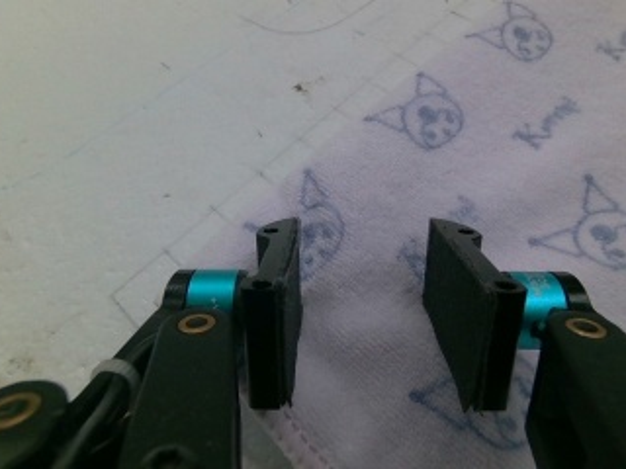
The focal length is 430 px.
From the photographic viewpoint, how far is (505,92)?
0.481 ft

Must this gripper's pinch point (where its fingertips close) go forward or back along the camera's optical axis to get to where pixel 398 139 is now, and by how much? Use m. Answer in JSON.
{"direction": "forward", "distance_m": 0.021}

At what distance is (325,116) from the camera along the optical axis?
0.512 ft

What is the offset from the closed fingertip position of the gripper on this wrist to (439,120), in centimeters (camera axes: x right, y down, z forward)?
(2.9, -4.5, 2.5)

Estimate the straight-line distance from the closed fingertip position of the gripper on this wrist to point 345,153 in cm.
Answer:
3.9

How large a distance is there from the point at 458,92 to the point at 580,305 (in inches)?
3.65

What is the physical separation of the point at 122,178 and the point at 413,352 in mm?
110

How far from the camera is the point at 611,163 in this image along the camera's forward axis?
0.417 feet

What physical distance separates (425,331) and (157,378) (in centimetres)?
6.1

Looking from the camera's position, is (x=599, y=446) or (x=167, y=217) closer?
(x=599, y=446)

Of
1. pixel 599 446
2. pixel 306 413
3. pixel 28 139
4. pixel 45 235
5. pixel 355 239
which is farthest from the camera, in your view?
pixel 28 139

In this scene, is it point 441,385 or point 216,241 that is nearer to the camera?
point 441,385

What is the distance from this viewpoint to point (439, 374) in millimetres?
91

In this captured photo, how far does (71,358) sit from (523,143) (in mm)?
146

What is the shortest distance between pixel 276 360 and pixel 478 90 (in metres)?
0.12

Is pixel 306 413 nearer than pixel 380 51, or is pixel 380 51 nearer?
pixel 306 413

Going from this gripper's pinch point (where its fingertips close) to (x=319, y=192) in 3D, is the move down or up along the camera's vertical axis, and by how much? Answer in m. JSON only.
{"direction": "up", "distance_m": 0.020}

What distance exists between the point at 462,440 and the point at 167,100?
0.15m

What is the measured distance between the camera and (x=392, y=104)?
0.15 meters

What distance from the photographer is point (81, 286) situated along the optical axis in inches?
4.93

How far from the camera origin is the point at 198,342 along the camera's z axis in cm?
6.5

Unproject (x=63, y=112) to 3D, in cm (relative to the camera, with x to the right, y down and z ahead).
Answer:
(-9.4, -4.6, 16.2)

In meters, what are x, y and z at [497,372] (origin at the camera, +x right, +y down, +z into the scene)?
(0.033, 0.024, 0.074)

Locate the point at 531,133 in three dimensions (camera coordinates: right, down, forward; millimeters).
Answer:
(71, -33, 135)

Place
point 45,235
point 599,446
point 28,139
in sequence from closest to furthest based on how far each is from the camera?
1. point 599,446
2. point 45,235
3. point 28,139

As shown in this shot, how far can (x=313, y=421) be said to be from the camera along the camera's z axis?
8.7cm

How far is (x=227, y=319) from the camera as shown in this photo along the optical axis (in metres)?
0.07
